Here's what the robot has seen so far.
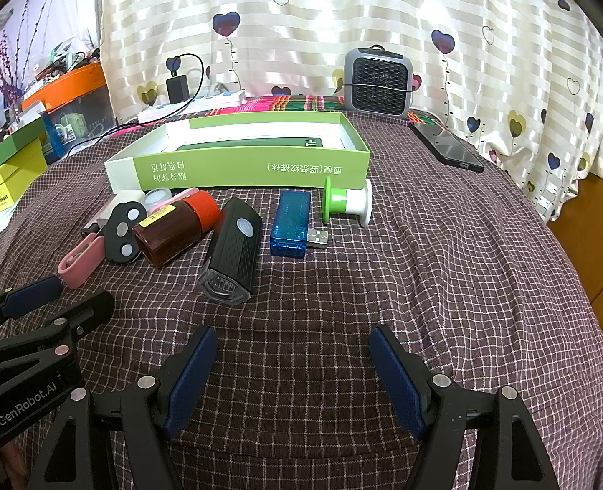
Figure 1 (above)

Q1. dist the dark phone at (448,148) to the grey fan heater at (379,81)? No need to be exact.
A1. 16 centimetres

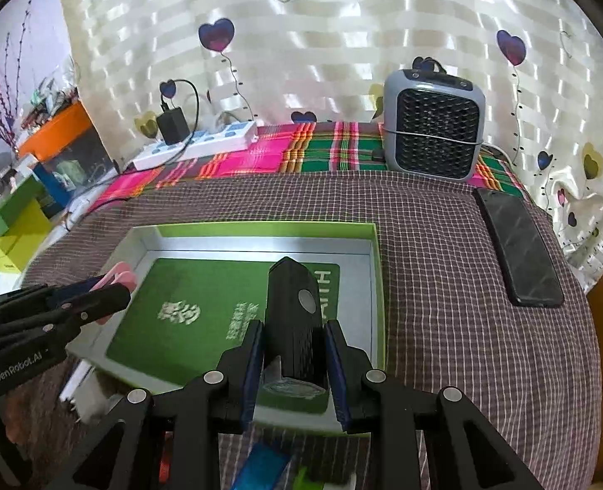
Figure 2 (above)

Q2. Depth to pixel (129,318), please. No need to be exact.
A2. 19 centimetres

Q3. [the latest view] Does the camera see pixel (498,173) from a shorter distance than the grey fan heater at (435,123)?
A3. No

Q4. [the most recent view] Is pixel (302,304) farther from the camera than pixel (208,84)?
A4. No

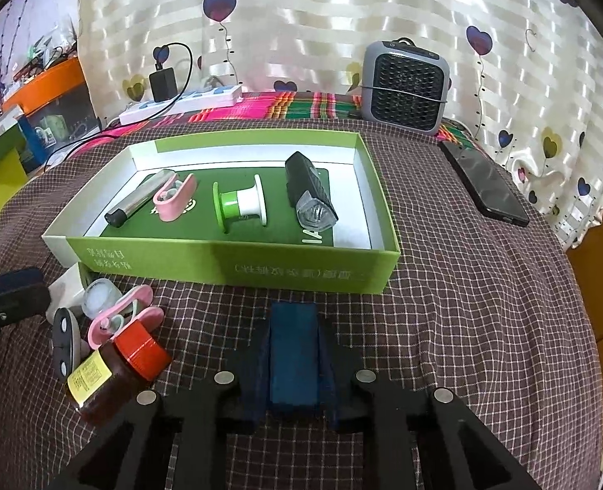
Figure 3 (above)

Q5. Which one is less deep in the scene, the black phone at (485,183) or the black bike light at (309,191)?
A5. The black bike light

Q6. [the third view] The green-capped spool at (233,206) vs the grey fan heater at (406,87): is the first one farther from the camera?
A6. No

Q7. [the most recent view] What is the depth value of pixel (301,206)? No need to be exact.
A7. 16 centimetres

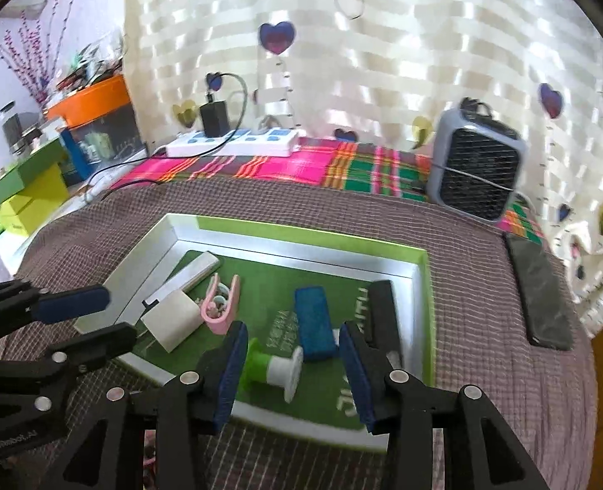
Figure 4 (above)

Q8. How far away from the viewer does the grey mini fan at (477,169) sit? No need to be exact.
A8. 23 centimetres

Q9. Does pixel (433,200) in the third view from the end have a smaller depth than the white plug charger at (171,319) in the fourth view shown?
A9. No

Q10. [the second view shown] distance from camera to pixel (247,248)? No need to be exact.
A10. 22 centimetres

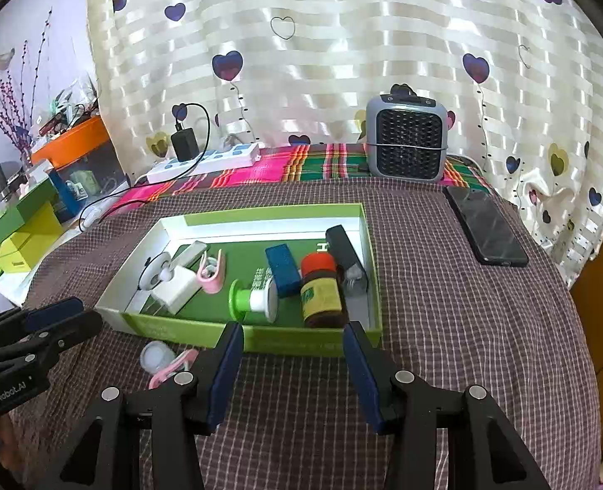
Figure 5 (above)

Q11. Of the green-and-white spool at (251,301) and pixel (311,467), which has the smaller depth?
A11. Pixel (311,467)

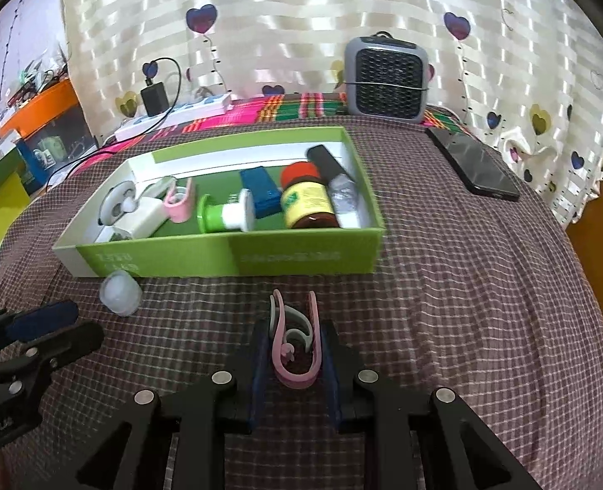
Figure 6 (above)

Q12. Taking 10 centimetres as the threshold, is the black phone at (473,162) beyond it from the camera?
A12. Yes

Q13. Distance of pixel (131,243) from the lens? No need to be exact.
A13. 13 centimetres

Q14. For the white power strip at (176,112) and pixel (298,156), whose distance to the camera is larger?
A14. The white power strip at (176,112)

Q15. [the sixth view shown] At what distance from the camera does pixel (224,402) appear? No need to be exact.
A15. 6 centimetres

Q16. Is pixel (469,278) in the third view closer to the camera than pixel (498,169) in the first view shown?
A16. Yes

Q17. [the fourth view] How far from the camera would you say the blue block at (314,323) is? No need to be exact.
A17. 16 centimetres

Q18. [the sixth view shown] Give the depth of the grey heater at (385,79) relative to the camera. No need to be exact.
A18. 28 centimetres

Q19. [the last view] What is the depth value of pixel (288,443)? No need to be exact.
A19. 9 centimetres

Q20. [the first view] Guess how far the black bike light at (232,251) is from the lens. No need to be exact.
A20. 13 centimetres

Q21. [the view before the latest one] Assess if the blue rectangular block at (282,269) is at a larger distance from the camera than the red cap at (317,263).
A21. Yes

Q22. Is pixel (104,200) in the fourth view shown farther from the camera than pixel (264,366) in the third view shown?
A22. Yes

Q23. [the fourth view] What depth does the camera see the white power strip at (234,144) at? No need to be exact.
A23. 40 centimetres

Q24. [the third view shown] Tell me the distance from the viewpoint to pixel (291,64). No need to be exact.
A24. 41 centimetres

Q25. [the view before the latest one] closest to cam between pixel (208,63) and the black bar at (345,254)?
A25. The black bar at (345,254)

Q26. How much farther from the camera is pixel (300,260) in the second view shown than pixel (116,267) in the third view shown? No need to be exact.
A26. 8 centimetres

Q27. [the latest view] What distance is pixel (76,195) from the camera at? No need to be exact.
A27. 27 centimetres

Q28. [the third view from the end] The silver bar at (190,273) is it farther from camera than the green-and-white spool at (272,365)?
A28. Yes

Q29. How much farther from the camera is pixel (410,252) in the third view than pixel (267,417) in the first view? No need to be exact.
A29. 7 centimetres

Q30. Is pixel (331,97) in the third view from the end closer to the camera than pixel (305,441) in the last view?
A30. No

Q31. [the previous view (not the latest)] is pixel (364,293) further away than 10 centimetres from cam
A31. Yes

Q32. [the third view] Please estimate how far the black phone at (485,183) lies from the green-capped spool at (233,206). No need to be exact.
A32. 27 centimetres

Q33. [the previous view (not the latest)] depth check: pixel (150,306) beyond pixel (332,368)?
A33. Yes

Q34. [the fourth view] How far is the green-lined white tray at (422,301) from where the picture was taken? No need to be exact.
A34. 16 centimetres

